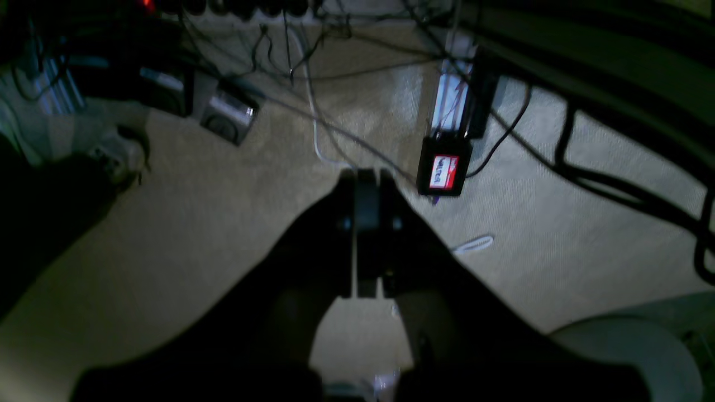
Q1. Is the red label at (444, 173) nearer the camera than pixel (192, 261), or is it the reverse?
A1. The red label at (444, 173)

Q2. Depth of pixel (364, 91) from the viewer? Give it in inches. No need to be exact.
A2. 26 inches

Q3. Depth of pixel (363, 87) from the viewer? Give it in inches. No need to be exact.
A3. 25 inches

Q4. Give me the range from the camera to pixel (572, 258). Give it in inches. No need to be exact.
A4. 35 inches

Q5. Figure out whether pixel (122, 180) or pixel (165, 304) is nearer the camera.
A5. Pixel (122, 180)

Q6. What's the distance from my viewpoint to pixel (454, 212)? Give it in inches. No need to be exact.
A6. 33 inches

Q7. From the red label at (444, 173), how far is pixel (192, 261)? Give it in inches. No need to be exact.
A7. 31 inches

